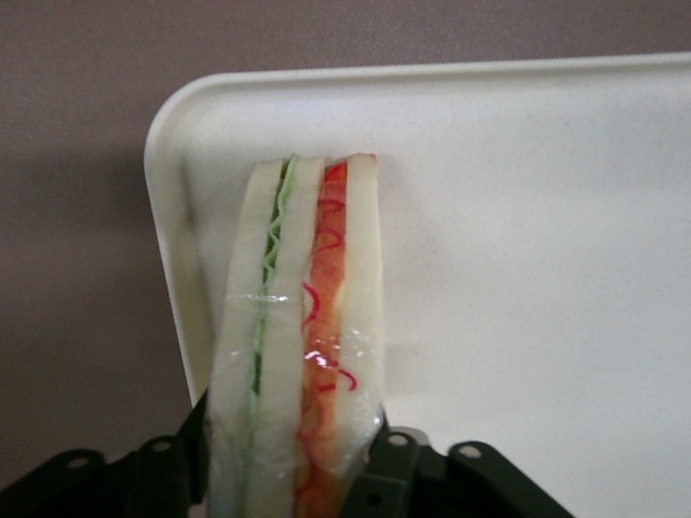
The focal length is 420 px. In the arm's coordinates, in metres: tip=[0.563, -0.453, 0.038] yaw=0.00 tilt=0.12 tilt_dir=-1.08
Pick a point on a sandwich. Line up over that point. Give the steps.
Sandwich: pixel (303, 324)
Where the gripper would land: (318, 356)
Error right in the picture ≈ -0.003 m
Error up in the picture ≈ 0.044 m
Picture right, in the arm's axes = (cos(yaw), sin(yaw)) = (cos(0.00), sin(0.00)) = (1.000, 0.000)
Picture up, in the arm's axes = (-sin(yaw), cos(yaw)) = (0.000, 1.000)
Move = error right × picture right + error up × picture up = -0.003 × (1.000, 0.000) + 0.044 × (0.000, 1.000) = (-0.003, 0.044) m
Target = tip + move = (0.563, -0.453) + (-0.003, 0.044) = (0.560, -0.409) m
Distance to move = √((-0.003)² + 0.044²) = 0.044 m
Lined up before the move (within 0.02 m)? 0.044 ≥ 0.02, so no
